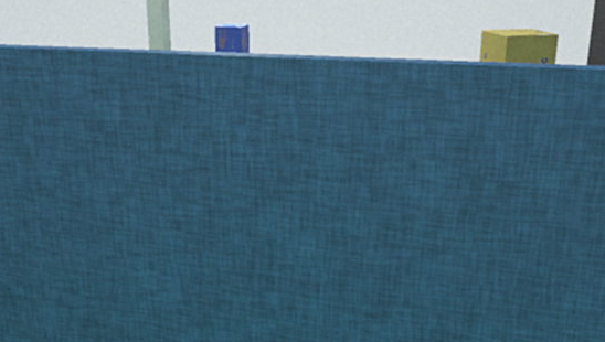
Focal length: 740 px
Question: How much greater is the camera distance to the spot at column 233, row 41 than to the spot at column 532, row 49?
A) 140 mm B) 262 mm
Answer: B)

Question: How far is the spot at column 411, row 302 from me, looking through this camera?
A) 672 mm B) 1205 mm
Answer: A)

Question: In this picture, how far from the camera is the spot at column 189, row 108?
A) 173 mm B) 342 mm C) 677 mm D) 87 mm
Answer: C)

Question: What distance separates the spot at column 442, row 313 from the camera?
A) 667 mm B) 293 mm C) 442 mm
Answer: A)

